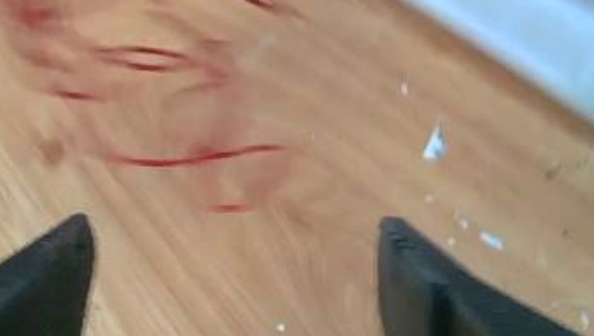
Out of the point at column 445, row 326 and the point at column 169, row 192, which is closer in?
(1) the point at column 445, row 326 (2) the point at column 169, row 192
(1)
Out of the point at column 45, row 218 and the point at column 558, row 6, which is closer in?
(1) the point at column 45, row 218 (2) the point at column 558, row 6
(2)
Out of the point at column 572, row 275 and the point at column 316, row 216, which is closer in?
(1) the point at column 316, row 216 (2) the point at column 572, row 275
(2)
Can you measure the point at column 558, row 6 to the point at column 428, row 180?
(1) 156 mm (2) 76 mm (3) 655 mm (4) 319 mm
(2)
please estimate depth for the point at column 428, row 180
(1) 271 mm (2) 544 mm
(1)
